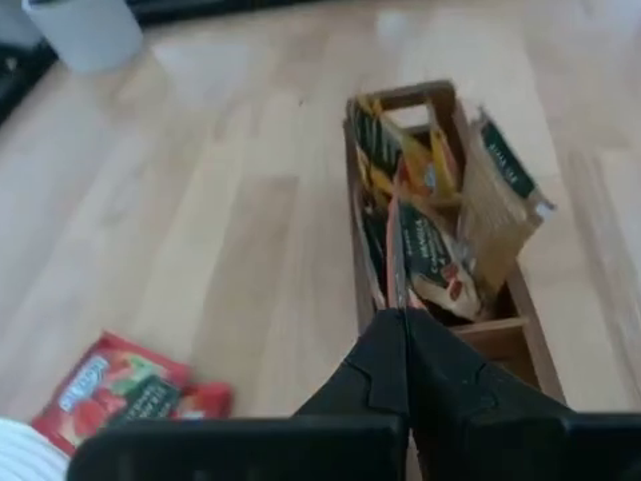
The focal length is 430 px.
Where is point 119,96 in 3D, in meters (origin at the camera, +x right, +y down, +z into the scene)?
(-0.210, -0.150, 0.471)

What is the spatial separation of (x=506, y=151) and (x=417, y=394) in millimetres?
124

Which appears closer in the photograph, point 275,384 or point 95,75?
point 275,384

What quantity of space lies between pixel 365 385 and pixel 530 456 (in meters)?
0.029

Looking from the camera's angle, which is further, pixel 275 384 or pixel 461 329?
pixel 275 384

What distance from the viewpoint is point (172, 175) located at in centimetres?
37.1

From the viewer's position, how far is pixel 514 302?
0.188 m

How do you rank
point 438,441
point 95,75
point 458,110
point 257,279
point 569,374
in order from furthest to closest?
point 95,75 > point 257,279 > point 458,110 > point 569,374 > point 438,441

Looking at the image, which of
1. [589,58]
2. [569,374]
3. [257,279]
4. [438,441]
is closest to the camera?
[438,441]

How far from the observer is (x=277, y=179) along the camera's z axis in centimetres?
33.9

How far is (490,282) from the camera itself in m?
0.191

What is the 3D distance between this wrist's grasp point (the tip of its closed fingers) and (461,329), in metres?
0.088

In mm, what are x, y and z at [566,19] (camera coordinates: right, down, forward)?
(229, -206, 383)

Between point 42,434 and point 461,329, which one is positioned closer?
point 461,329

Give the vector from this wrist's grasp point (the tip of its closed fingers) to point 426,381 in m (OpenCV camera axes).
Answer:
(0.000, 0.005, -0.031)

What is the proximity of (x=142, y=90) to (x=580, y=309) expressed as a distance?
453 millimetres

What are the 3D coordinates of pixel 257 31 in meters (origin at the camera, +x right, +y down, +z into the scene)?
(-0.070, -0.235, 0.494)

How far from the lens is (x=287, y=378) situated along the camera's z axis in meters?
0.240

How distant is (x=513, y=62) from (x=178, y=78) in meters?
0.334

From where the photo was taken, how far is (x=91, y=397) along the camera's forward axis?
248 mm

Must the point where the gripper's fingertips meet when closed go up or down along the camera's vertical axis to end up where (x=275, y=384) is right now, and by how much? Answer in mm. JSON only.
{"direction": "down", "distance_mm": 59}

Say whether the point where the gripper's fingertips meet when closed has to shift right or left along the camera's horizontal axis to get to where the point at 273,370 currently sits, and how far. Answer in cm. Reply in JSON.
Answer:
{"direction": "left", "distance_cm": 4.5}

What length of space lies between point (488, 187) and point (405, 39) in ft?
0.982

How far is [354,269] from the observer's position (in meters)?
0.262

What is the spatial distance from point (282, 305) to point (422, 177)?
4.55 inches

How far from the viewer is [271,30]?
0.489 meters

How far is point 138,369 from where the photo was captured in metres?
0.256
